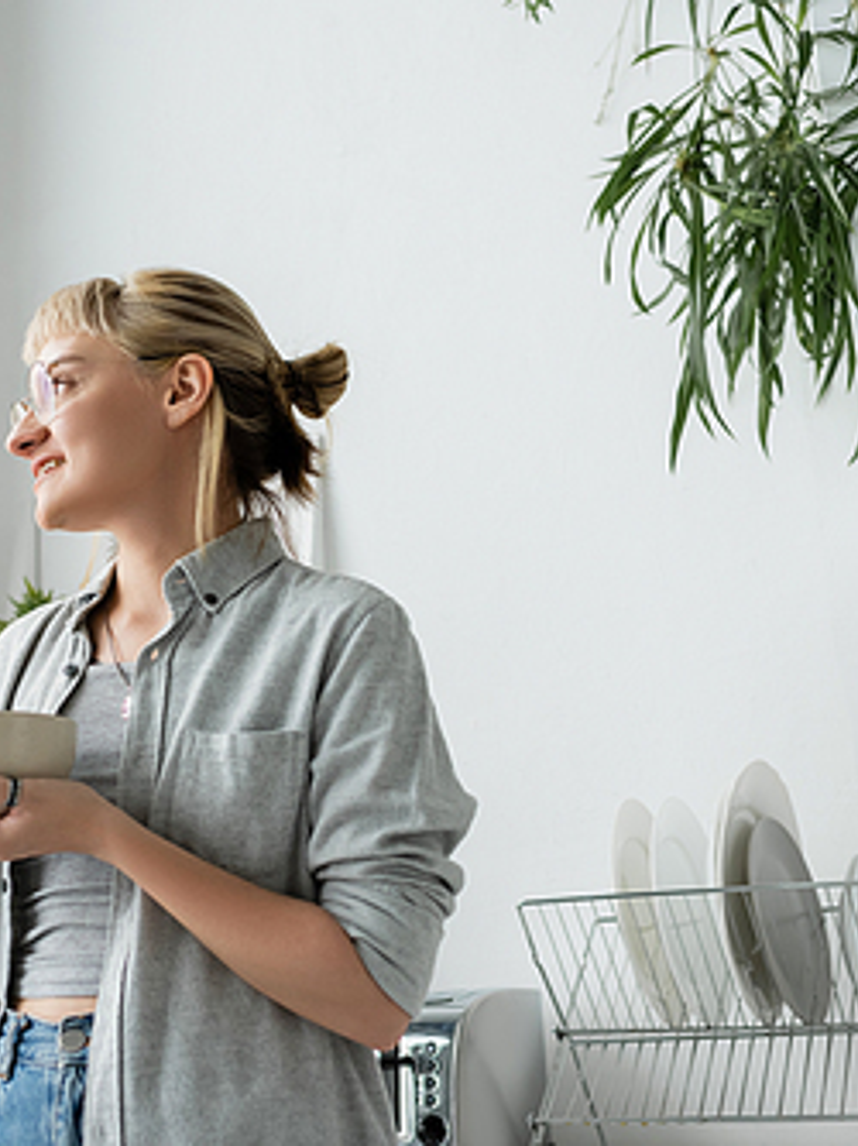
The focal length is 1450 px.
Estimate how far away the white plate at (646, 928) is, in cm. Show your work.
Opposite edges: (628, 799), (666, 1025)
True size: about 22.9 cm
Size in pixels = sqrt((666 - 628)^2 + (1025 - 799)^2) = 229 px
Depth = focal length * true size / size in pixels = 1450 * 22.9 / 229 = 145.0 cm
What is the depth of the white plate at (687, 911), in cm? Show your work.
Opposite edges: (667, 799), (709, 1026)
True size: about 24.1 cm
Size in pixels = sqrt((709 - 667)^2 + (1026 - 799)^2) = 231 px
Depth = focal length * true size / size in pixels = 1450 * 24.1 / 231 = 151.3 cm
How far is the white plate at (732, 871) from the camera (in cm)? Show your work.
Opposite edges: (757, 759), (757, 1017)
True size: about 24.7 cm
Size in pixels = 1017 - 759 = 258 px
Depth = focal length * true size / size in pixels = 1450 * 24.7 / 258 = 138.8 cm
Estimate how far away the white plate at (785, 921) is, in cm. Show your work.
Opposite edges: (763, 817), (815, 1024)
True size: about 20.2 cm
Size in pixels = sqrt((815 - 763)^2 + (1024 - 817)^2) = 213 px
Depth = focal length * true size / size in pixels = 1450 * 20.2 / 213 = 137.5 cm
